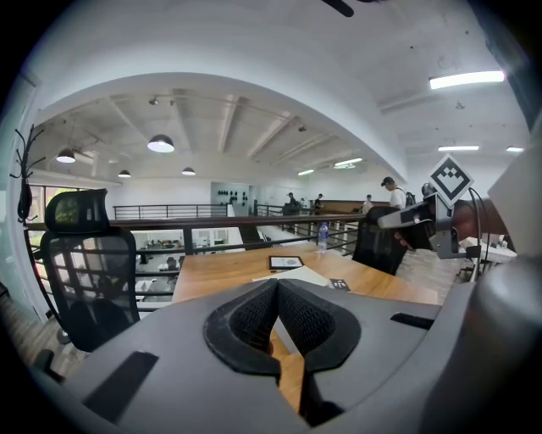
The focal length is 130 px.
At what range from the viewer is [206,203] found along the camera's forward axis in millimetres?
5472

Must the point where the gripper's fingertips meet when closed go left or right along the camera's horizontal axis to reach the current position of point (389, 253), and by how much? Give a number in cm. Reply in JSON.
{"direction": "right", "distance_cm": 94.6}

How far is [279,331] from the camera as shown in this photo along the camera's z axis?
295mm

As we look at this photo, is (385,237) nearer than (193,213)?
Yes

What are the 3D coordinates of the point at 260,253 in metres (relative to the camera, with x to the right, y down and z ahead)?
(-0.098, 0.258, 0.866)

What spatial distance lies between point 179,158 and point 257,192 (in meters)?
3.990

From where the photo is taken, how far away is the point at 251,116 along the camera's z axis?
3.267 m

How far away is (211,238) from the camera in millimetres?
5296

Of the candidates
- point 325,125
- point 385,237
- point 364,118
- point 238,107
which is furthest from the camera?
point 238,107

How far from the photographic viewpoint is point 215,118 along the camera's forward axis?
322.4cm

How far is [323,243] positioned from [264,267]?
1.580 ft

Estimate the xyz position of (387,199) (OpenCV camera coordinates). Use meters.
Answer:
(4.228, -0.614, 3.865)

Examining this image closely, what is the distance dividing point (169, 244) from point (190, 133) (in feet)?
14.796

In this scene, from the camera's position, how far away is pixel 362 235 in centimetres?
108.7

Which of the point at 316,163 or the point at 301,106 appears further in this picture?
the point at 316,163

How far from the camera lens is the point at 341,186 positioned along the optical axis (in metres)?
5.334

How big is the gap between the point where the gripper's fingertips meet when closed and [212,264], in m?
0.669

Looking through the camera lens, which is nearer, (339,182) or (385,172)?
(385,172)

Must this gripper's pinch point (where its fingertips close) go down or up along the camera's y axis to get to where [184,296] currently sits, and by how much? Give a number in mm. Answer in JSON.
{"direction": "down", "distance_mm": 243}

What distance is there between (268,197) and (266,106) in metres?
4.353

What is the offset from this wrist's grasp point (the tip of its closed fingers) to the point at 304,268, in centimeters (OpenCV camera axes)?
(12.3, 17.7, 42.1)

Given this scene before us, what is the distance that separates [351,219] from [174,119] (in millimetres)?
5162

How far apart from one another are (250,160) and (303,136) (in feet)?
9.805

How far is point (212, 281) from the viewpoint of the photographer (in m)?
0.493

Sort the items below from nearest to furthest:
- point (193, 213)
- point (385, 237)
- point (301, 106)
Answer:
point (385, 237) < point (301, 106) < point (193, 213)

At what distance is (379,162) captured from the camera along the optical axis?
2252 mm

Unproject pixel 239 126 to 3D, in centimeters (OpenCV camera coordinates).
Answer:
(-120.9, -306.4, 379.1)
